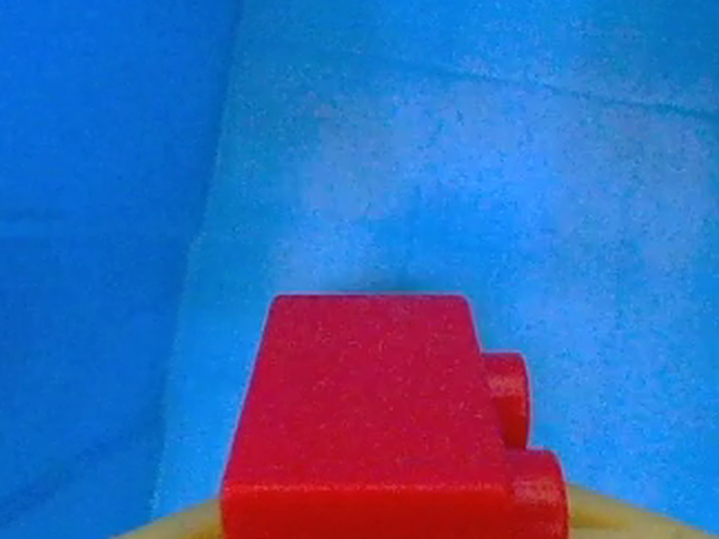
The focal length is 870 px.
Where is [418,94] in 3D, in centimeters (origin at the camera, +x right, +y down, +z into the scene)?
(1.2, -3.5, 16.9)

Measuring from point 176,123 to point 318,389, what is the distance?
0.089m

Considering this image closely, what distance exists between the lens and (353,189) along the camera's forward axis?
170 millimetres

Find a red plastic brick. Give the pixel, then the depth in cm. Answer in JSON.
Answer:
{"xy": [373, 522], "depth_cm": 5.8}

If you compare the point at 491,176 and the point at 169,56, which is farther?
the point at 491,176

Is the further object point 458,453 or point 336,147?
point 336,147

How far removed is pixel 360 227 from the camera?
171 millimetres

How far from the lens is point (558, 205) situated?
167 mm

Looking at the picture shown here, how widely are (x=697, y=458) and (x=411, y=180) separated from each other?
0.250 ft

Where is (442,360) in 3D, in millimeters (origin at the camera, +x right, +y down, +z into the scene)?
(8, 8, 79)

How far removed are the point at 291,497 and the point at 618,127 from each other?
128mm

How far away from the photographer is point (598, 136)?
0.543 ft

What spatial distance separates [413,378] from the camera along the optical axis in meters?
0.075

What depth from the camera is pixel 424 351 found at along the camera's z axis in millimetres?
80

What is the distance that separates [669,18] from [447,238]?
0.200 ft

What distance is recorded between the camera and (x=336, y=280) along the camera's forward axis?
17.1 cm

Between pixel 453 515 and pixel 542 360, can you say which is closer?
pixel 453 515

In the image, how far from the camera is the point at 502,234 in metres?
0.168
